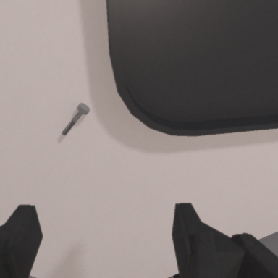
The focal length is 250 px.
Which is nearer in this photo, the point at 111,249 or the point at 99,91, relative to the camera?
the point at 99,91

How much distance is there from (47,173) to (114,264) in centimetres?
15.7

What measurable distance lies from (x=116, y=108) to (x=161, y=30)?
0.165 ft

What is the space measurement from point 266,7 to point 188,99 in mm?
59

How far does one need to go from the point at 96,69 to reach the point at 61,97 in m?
0.026

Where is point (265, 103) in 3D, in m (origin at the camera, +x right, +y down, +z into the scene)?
(0.083, -0.023, 0.164)

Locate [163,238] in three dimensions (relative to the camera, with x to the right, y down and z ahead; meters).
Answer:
(0.026, 0.101, 0.255)

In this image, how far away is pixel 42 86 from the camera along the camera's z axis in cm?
13.3

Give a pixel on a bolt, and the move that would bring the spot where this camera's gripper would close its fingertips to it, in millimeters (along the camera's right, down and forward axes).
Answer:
(82,110), offset (-17, -53, 26)

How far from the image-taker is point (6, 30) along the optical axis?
113 mm

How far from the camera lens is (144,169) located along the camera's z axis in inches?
7.37

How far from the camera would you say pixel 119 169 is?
183 mm

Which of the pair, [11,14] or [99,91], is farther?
[99,91]

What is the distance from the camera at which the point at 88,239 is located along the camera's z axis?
233 millimetres

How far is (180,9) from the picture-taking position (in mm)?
119

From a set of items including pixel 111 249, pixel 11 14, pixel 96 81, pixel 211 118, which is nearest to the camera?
pixel 11 14

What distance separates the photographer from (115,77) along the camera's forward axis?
0.406 ft

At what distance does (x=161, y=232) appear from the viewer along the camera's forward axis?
0.247 m
